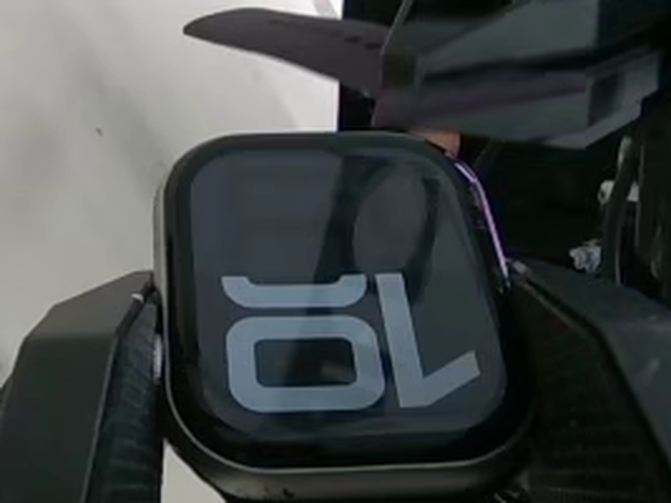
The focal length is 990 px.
Question: Measure how much further back point <64, 270> is relative to point <41, 418>.
Answer: 150 millimeters

Question: Which sits closer to the camera, point <194, 94> or point <513, 109>, in this frame?
Answer: point <513, 109>

Question: Tell me how far into the scene point <428, 360> sits, measured from the camera.
Answer: 92 millimeters

Question: Check if point <501, 8> is closer to camera than point <302, 247>. Reply YES or NO.
Answer: NO

Question: Tell me the distance between point <501, 8> and point <513, 109>.
Answer: 13 millimeters

